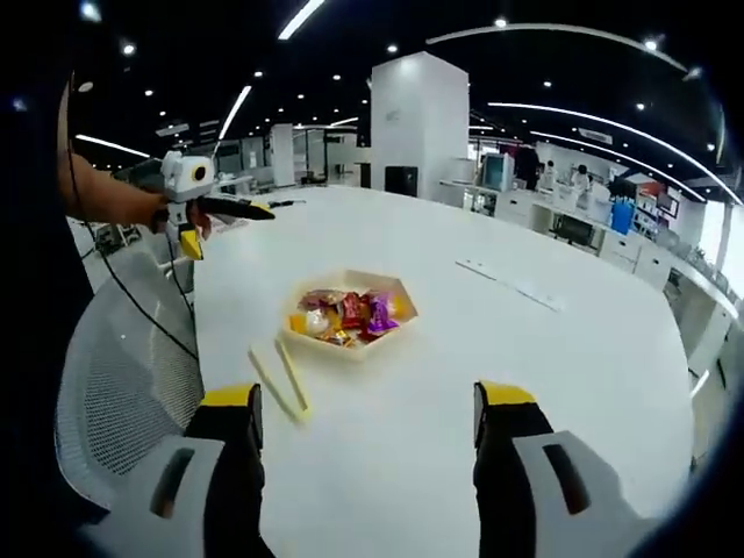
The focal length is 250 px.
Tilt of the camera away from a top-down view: 61 degrees
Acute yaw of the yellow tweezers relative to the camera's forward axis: 40 degrees
